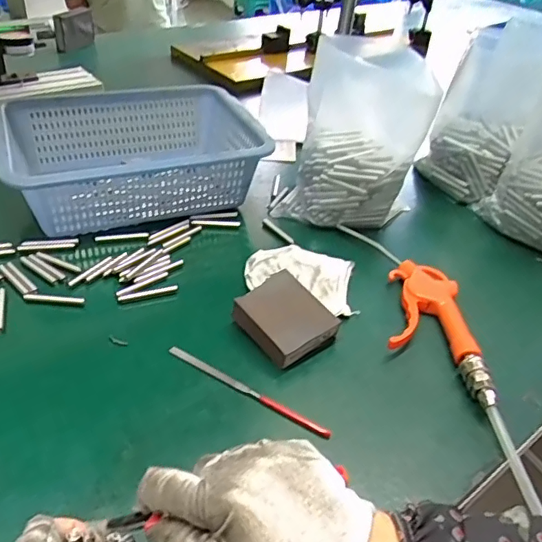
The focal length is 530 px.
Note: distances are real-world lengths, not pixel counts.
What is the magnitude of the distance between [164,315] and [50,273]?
0.134 meters

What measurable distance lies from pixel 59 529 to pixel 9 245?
378 millimetres

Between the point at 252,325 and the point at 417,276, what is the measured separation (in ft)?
0.650

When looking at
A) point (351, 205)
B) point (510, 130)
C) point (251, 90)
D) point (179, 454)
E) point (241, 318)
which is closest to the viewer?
point (179, 454)

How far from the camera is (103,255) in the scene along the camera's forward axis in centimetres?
57.9

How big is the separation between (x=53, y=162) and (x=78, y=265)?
0.237 m

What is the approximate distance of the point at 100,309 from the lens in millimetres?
511

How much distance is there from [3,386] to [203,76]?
33.59 inches

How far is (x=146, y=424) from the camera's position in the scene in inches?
16.28

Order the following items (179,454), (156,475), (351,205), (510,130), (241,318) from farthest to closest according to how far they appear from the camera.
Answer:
(510,130) > (351,205) > (241,318) > (179,454) > (156,475)

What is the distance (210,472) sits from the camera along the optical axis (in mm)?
279

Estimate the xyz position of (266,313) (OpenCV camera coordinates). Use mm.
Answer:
(-4, 39, 482)

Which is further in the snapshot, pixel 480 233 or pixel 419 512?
pixel 480 233

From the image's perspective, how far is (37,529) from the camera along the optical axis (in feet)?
0.922

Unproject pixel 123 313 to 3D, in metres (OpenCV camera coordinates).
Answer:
(-0.142, 0.041, 0.510)

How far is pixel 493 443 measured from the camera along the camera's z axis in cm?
42.1

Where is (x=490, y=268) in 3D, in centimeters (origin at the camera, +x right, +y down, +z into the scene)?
(27.3, -0.3, 65.9)

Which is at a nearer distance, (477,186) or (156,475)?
(156,475)

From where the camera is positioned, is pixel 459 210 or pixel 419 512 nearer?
pixel 419 512

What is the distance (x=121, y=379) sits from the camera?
0.446m

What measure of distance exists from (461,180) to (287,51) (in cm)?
66.3

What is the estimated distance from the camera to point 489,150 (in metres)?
0.705

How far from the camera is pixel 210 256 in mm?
604
